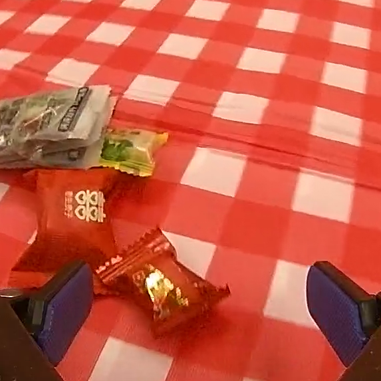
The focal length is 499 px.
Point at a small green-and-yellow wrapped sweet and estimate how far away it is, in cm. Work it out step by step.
Position in the image: (134, 150)
Opposite edges: (102, 144), (154, 155)
Apparent size = √((154 - 102)² + (155 - 144)²) = 53 px
Physical size ≈ 2.6 cm
Depth = focal length × physical size / apparent size = 499 × 2.6 / 53 = 24.5 cm
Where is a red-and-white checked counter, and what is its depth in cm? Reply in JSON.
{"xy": [267, 24], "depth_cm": 35.4}
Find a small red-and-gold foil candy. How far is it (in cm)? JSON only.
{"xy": [164, 283], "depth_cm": 18.2}
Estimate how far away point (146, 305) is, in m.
0.183
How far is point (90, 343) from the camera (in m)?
0.182
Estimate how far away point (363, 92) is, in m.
0.294
